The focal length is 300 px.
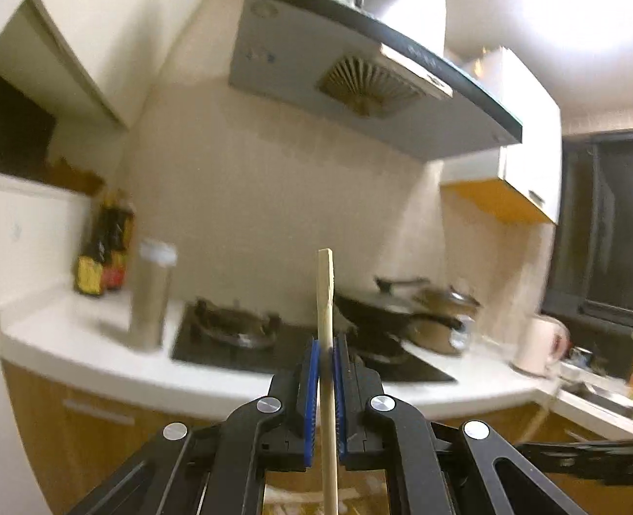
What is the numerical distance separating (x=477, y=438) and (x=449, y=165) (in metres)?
1.357

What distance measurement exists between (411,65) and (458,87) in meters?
0.158

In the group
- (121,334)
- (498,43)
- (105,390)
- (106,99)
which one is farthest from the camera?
(498,43)

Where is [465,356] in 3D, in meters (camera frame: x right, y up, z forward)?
(0.602, -0.396, 1.062)

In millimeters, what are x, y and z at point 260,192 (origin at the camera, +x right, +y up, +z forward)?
(-191, 224, 1005)

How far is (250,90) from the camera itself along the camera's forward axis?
95.0 cm

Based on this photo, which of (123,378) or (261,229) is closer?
(123,378)

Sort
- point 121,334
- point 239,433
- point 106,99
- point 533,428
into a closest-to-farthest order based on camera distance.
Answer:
point 239,433 → point 121,334 → point 106,99 → point 533,428

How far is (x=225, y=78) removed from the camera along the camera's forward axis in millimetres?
914

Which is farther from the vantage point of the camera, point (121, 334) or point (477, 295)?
point (477, 295)

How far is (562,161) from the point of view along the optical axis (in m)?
1.396

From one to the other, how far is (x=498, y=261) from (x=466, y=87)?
3.554 feet

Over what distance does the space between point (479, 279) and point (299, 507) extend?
1.469 metres

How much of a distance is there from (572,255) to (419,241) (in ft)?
3.583

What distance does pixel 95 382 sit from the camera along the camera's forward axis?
35.1cm

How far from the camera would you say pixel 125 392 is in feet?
1.215

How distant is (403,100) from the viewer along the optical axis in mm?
822

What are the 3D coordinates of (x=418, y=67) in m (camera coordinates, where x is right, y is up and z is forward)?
(0.239, 0.461, 0.589)

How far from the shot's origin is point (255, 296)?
102.9 cm

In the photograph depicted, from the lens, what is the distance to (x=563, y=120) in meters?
1.281

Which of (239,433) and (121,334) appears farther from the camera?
(121,334)

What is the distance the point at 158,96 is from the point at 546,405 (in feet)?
5.612

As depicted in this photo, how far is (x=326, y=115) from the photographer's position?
103.5 centimetres
